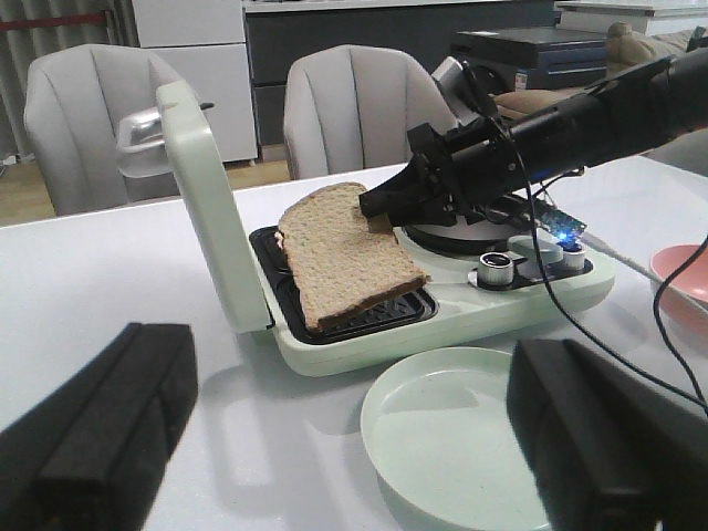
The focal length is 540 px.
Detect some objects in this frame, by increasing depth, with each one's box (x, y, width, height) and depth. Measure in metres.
- light green plate: [361, 347, 189, 184], 0.433 m
- gray chair: [283, 45, 174, 134], 1.463 m
- gray chair: [24, 44, 157, 171], 1.544 m
- black box: [451, 27, 155, 66], 2.060 m

